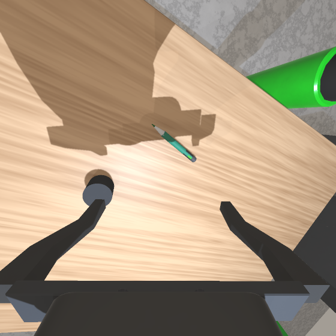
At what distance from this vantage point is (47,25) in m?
0.16

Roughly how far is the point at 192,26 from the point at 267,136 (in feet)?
3.16

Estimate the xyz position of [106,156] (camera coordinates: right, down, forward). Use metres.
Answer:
(-0.088, -0.017, 0.215)

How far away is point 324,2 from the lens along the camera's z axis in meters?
1.01

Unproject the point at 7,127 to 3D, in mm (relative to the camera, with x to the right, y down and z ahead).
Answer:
(-189, -48, 177)

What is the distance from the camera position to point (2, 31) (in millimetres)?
152

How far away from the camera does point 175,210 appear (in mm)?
274

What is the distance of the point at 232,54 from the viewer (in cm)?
96.8

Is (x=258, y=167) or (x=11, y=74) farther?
(x=258, y=167)

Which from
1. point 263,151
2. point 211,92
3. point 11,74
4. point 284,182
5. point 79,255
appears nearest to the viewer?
point 11,74

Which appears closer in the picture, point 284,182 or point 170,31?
point 170,31

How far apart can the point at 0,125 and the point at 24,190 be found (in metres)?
0.08

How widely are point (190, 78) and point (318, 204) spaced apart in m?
0.44

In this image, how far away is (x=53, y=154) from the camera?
0.649 feet

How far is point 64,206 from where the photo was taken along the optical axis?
0.22m

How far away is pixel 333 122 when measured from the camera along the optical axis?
1368 millimetres

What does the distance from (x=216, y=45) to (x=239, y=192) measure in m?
1.03

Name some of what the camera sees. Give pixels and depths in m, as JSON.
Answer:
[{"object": "pen", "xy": [175, 144], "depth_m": 0.224}, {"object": "cap", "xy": [98, 189], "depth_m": 0.196}]
